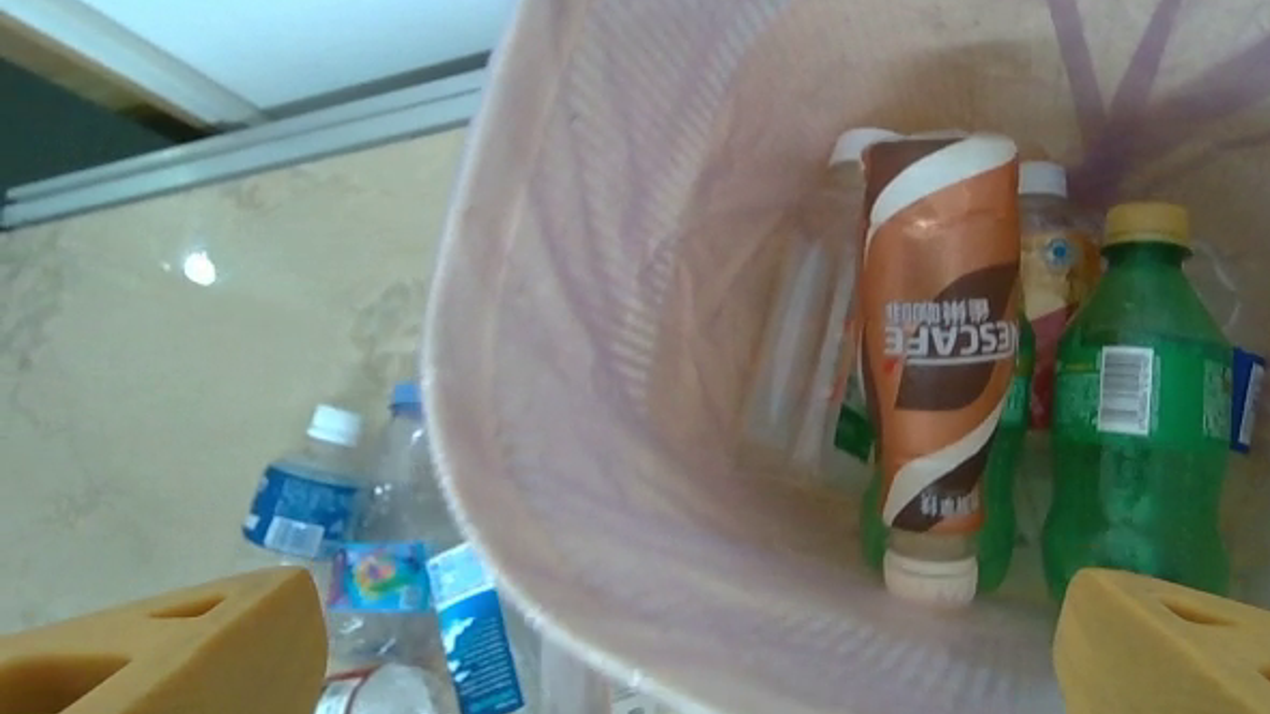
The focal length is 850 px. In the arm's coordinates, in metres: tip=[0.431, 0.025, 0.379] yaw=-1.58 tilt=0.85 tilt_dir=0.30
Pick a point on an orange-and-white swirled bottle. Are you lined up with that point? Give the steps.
Orange-and-white swirled bottle: at (940, 355)
Spot straight below the gripper: (893, 600)
Gap right in the image ≈ 0.020 m
Gap up in the image ≈ 0.076 m
Image right, in the arm's axes = (cos(yaw), sin(yaw)) = (cos(-1.58), sin(-1.58)) = (-0.009, -1.000)
Image up, in the arm's axes = (-sin(yaw), cos(yaw)) = (1.000, -0.009)
Move = gap right × image right + gap up × image up = 0.020 × (-0.009, -1.000) + 0.076 × (1.000, -0.009) = (0.076, -0.021) m
New position = tip + move = (0.431, 0.025) + (0.076, -0.021) = (0.507, 0.004) m
Length of the move = √(0.076² + (-0.021)²) = 0.079 m
Lined up (within 0.02 m)? 0.079 ≥ 0.02, so no
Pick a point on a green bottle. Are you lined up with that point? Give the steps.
Green bottle: at (1139, 439)
Spot straight below the gripper: (893, 600)
Gap right in the image ≈ 0.085 m
Gap up in the image ≈ 0.054 m
Image right, in the arm's axes = (cos(yaw), sin(yaw)) = (cos(-1.58), sin(-1.58)) = (-0.009, -1.000)
Image up, in the arm's axes = (-sin(yaw), cos(yaw)) = (1.000, -0.009)
Move = gap right × image right + gap up × image up = 0.085 × (-0.009, -1.000) + 0.054 × (1.000, -0.009) = (0.053, -0.085) m
New position = tip + move = (0.431, 0.025) + (0.053, -0.085) = (0.484, -0.060) m
Length of the move = √(0.053² + (-0.085)²) = 0.100 m
Lined up (within 0.02 m)? 0.100 ≥ 0.02, so no
